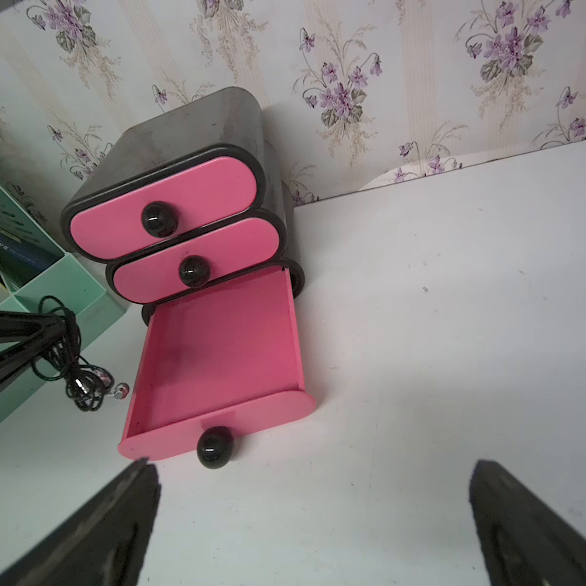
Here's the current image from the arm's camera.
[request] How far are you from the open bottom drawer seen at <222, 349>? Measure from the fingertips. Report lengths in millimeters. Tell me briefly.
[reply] Around 286 millimetres, I'd say.
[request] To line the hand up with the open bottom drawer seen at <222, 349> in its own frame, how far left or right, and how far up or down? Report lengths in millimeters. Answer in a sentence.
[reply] Shift 97 millimetres left and 129 millimetres down.
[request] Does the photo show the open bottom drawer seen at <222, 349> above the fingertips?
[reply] Yes.
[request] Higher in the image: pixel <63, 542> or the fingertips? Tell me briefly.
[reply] The fingertips are higher in the image.
